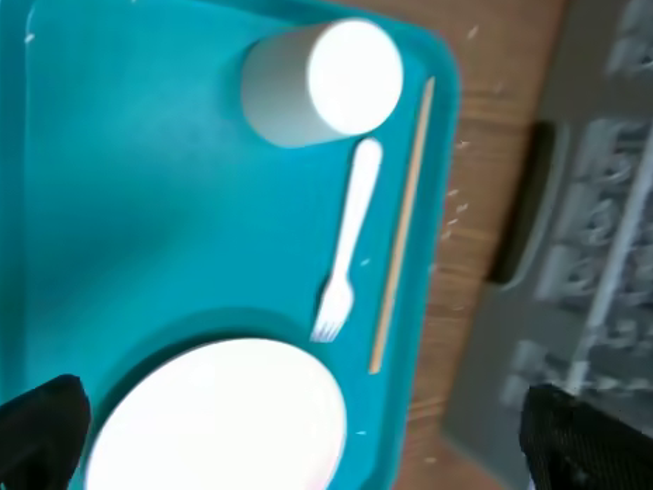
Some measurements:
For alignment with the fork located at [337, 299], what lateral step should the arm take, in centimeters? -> 2.4 centimeters to the right
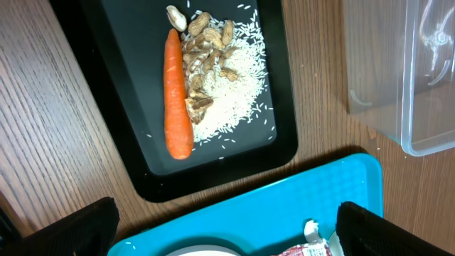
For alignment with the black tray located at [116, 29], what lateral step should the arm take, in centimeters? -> 11.0 centimeters to the left
